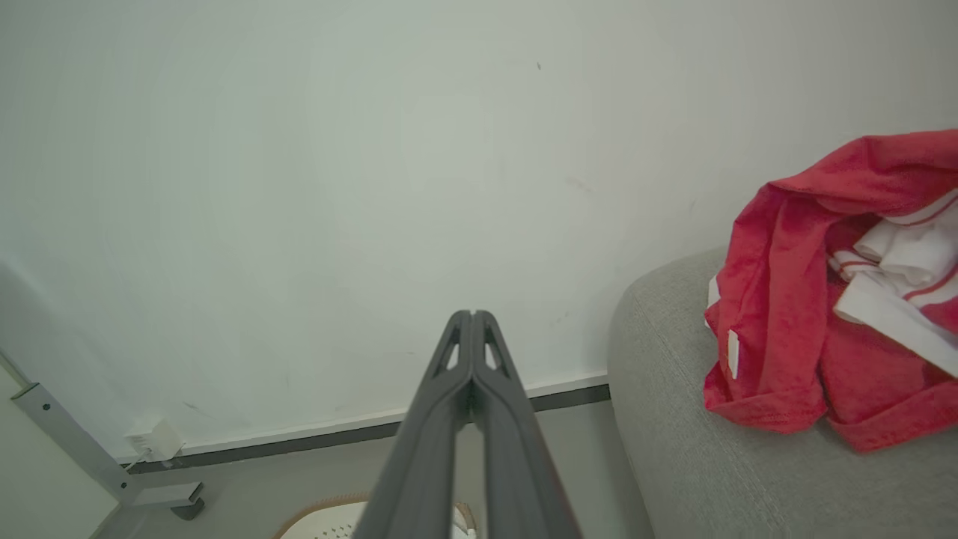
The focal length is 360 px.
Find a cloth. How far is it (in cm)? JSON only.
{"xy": [799, 352], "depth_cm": 21.4}
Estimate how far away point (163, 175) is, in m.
0.573
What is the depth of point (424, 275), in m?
0.632
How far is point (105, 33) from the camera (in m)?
0.479
